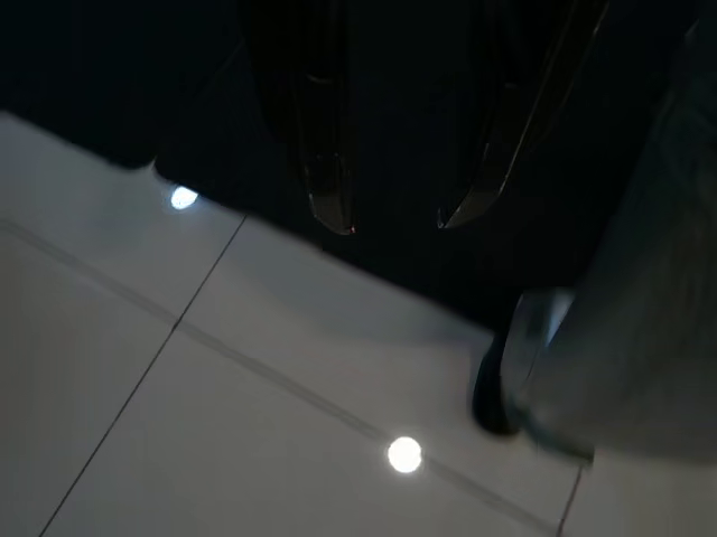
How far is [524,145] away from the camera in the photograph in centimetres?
7.6

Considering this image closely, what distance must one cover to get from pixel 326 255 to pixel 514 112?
1.756 feet

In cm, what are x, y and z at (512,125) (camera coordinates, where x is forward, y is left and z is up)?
(7.3, -2.5, 2.5)

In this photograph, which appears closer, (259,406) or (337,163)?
(337,163)

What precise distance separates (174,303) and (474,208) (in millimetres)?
596

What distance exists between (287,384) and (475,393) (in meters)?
0.24

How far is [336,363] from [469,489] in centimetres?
22.1

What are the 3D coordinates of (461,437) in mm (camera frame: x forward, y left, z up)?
(542, -125, -199)

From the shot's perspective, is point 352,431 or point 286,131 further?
point 352,431

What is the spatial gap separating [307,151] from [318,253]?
52.9 cm

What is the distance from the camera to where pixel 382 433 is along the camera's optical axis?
0.56 m

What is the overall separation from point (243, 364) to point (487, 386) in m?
0.31

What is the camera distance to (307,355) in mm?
583

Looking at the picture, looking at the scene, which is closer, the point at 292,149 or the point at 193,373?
the point at 292,149

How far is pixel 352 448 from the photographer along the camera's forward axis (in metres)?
0.55

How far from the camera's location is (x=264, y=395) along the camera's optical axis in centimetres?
57.5

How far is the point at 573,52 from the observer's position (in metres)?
0.06

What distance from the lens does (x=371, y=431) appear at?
21.91 inches

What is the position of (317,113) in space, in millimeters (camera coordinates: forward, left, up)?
(70, 7, 26)

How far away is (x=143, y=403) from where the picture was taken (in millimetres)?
590

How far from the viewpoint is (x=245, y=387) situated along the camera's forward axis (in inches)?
22.82
